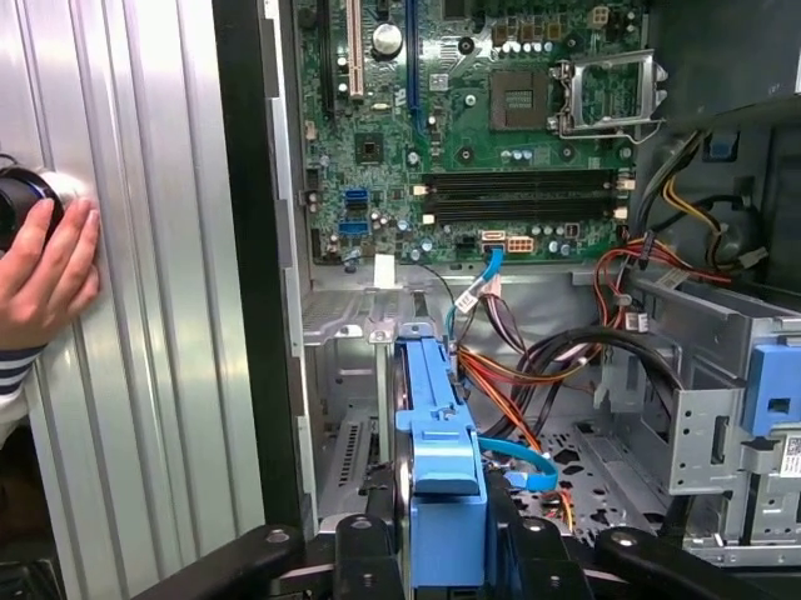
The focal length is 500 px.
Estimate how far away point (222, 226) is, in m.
0.397
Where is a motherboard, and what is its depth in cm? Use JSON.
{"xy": [443, 159], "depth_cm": 36.3}
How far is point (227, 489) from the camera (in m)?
0.449
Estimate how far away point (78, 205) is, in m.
0.378
